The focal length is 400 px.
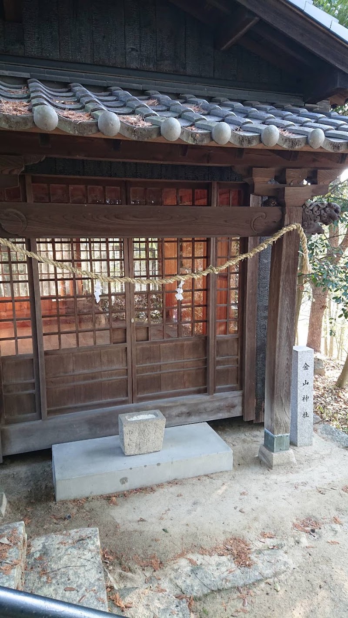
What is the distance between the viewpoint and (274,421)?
15.4 feet

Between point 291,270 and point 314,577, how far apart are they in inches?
114

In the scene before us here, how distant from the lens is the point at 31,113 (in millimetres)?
2523

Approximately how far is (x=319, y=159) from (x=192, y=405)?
11.8 ft

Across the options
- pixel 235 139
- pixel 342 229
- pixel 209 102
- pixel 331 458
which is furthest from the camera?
pixel 342 229

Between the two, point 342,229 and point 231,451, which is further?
point 342,229

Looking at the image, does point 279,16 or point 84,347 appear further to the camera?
point 84,347

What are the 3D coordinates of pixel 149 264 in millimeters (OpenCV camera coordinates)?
(-329, -602, 5387)

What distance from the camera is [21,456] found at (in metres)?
5.18

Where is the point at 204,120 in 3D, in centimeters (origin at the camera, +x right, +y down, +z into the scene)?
(23, -143, 300)

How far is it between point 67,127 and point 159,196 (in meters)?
2.75

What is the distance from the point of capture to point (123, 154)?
11.3 ft

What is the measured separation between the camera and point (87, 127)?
8.57 feet

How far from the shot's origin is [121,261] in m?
5.24

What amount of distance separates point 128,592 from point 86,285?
3.34m

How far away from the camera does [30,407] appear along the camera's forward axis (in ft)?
16.7

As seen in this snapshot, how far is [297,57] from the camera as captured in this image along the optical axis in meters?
4.55

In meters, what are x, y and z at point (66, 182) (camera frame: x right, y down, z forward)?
(-1.30, -1.54, 4.80)

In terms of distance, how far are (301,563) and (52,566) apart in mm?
2074

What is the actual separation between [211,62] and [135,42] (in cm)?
91

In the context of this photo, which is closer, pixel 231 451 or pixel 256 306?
pixel 231 451

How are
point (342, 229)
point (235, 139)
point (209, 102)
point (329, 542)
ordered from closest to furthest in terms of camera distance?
point (235, 139) < point (329, 542) < point (209, 102) < point (342, 229)

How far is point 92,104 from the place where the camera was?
2973 mm
